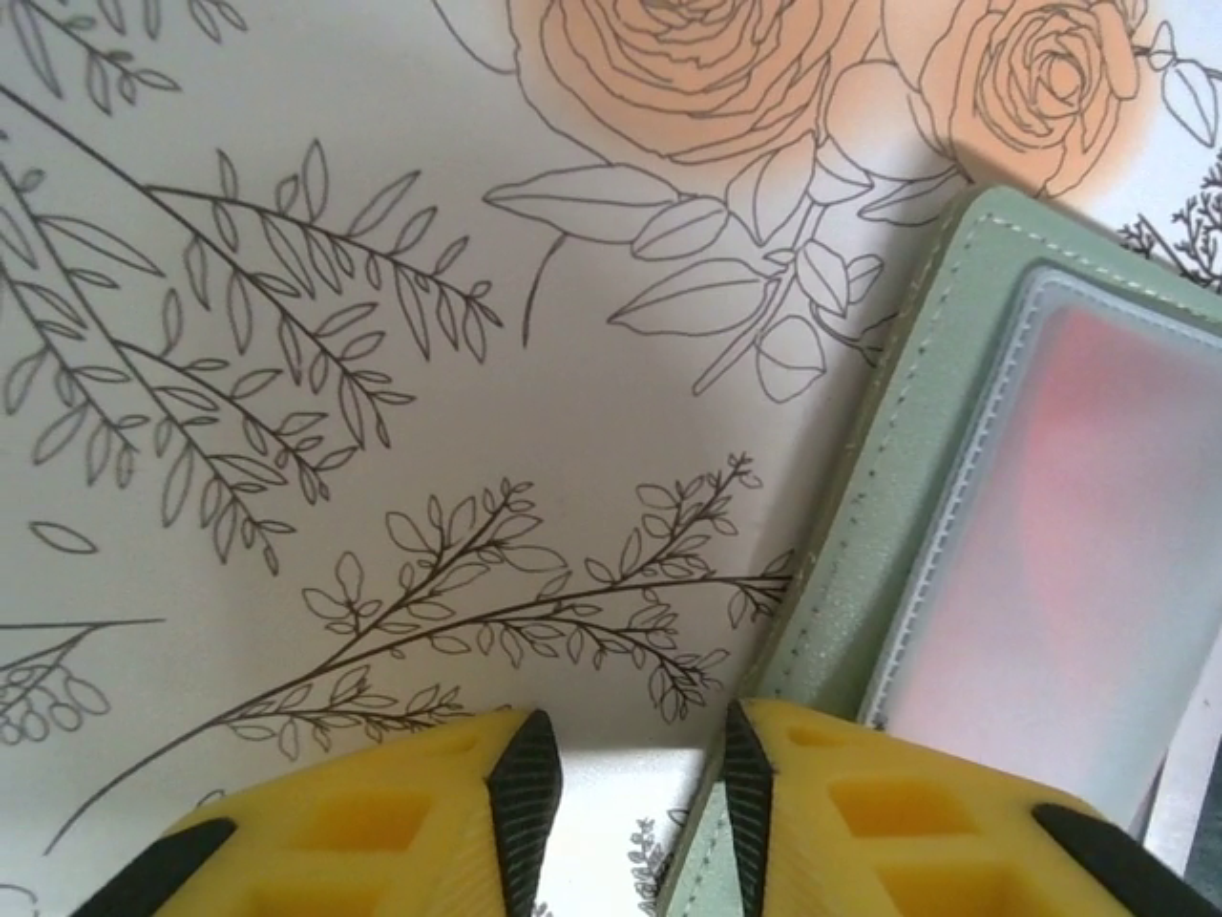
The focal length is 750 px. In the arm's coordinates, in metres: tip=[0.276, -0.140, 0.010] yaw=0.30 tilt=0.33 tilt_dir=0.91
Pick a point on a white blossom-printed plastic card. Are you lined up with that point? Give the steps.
White blossom-printed plastic card: pixel (1054, 631)
Spot straight below the gripper: (630, 729)
Error right in the picture ≈ 0.058 m
Error up in the picture ≈ 0.008 m
Picture right, in the arm's axes = (cos(yaw), sin(yaw)) = (cos(0.30), sin(0.30)) = (0.955, 0.296)
Picture up, in the arm's axes = (-sin(yaw), cos(yaw)) = (-0.296, 0.955)
Move = error right * picture right + error up * picture up = 0.058 * (0.955, 0.296) + 0.008 * (-0.296, 0.955) = (0.053, 0.025) m
Goal = tip + move = (0.276, -0.140) + (0.053, 0.025) = (0.329, -0.115) m
Length of the move = sqrt(0.053^2 + 0.025^2) = 0.059 m
Lined up (within 0.02 m)? 0.059 >= 0.02, so no
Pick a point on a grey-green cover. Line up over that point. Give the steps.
Grey-green cover: pixel (816, 660)
Spot straight below the gripper: (630, 729)
Error right in the picture ≈ 0.024 m
Error up in the picture ≈ 0.008 m
Picture right, in the arm's axes = (cos(yaw), sin(yaw)) = (cos(0.30), sin(0.30)) = (0.955, 0.296)
Picture up, in the arm's axes = (-sin(yaw), cos(yaw)) = (-0.296, 0.955)
Move = error right * picture right + error up * picture up = 0.024 * (0.955, 0.296) + 0.008 * (-0.296, 0.955) = (0.021, 0.015) m
Goal = tip + move = (0.276, -0.140) + (0.021, 0.015) = (0.297, -0.125) m
Length of the move = sqrt(0.021^2 + 0.015^2) = 0.026 m
Already lined up (within 0.02 m)? 0.026 >= 0.02, so no
